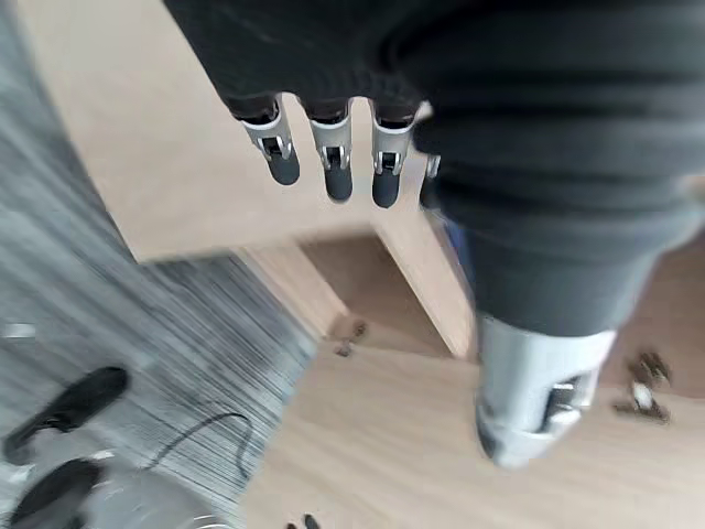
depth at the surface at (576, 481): 0.420 meters
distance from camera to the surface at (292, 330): 0.863 meters
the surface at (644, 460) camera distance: 0.395 meters
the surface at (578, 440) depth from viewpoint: 0.443 meters
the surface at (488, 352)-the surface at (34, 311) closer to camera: the surface at (488, 352)
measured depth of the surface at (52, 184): 0.553 meters
